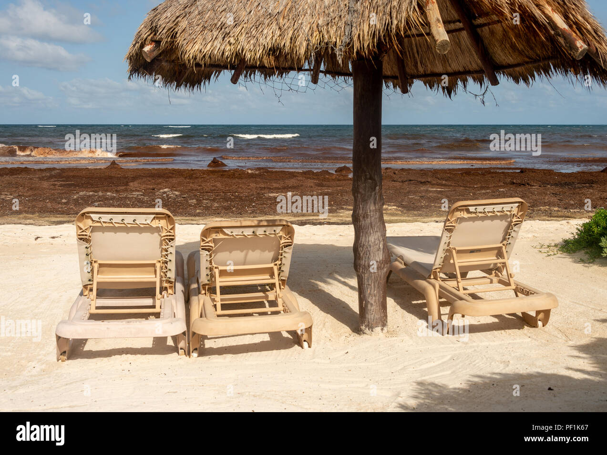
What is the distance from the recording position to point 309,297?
519cm

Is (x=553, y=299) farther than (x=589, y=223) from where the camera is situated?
No

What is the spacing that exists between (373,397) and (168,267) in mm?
1998

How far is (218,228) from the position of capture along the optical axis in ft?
12.9

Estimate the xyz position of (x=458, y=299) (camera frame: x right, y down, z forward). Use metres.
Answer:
(1.31, 0.61, 4.25)

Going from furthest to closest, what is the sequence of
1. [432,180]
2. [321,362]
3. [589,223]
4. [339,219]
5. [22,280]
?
[432,180]
[339,219]
[589,223]
[22,280]
[321,362]

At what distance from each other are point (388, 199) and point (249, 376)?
9396 millimetres

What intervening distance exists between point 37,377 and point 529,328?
3.90 m

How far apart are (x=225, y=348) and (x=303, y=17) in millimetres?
2614

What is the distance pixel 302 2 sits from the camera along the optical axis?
12.3ft

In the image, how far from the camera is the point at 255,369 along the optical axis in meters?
3.65

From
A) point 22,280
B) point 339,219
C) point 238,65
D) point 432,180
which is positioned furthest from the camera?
point 432,180

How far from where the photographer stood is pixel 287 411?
3.01 m

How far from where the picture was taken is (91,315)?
459 cm

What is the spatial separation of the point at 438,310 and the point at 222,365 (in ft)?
6.29

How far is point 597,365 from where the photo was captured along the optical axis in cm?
353

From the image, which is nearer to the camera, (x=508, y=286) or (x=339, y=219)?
(x=508, y=286)

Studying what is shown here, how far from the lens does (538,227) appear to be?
8306 millimetres

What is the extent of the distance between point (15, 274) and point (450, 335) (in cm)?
476

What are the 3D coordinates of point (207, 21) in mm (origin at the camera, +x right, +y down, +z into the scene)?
(-755, -1619, 3948)

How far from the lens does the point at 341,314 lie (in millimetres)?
4770

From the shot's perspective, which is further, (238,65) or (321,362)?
(238,65)

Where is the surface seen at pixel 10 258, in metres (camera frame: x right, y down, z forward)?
(-3.72, 0.39, 6.37)
